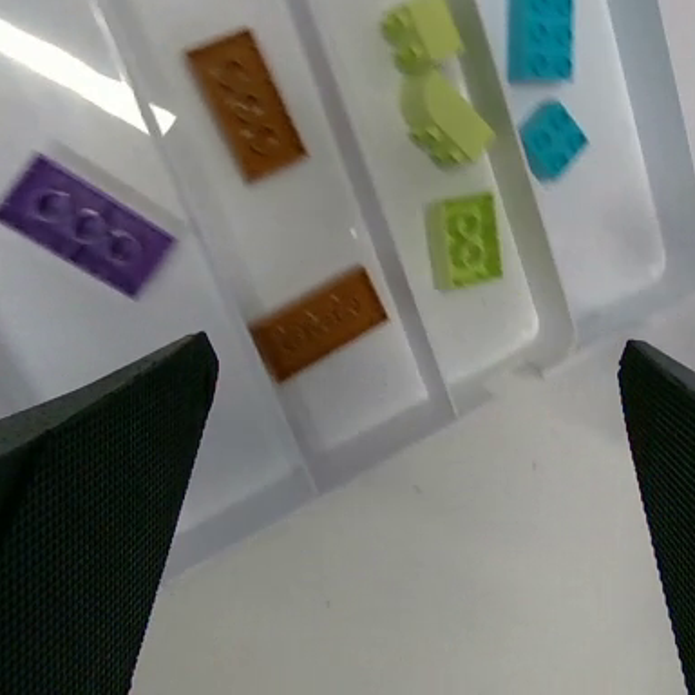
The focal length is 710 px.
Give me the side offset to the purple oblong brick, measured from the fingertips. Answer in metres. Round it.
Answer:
0.14 m to the left
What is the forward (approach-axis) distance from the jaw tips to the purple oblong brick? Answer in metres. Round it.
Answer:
0.11 m
